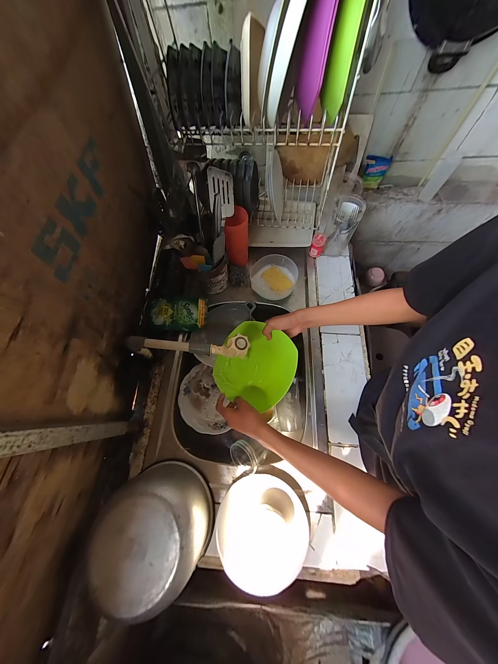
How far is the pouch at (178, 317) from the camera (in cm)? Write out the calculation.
Edges: (149, 314), (206, 315)
Real size ≈ 18.6 cm
Apparent size = √((206 − 149)² + (315 − 314)²) = 57 px
Focal length ≈ 210 px
Depth = focal length × real size ÷ apparent size = 210 × 18.6 ÷ 57 = 68.5 cm
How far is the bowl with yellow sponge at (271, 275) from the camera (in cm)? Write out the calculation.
Edges: (249, 277), (297, 277)
Real size ≈ 16.0 cm
Apparent size = 297 − 249 = 48 px
Depth = focal length × real size ÷ apparent size = 210 × 16.0 ÷ 48 = 70.0 cm
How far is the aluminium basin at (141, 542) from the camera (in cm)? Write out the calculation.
Edges: (189, 465), (104, 615)
Real size ≈ 35.4 cm
Apparent size = √((189 − 104)² + (615 − 465)²) = 172 px
Depth = focal length × real size ÷ apparent size = 210 × 35.4 ÷ 172 = 43.2 cm
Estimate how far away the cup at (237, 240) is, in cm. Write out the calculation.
Edges: (236, 205), (236, 266)
Real size ≈ 19.5 cm
Apparent size = 266 − 205 = 61 px
Depth = focal length × real size ÷ apparent size = 210 × 19.5 ÷ 61 = 67.1 cm
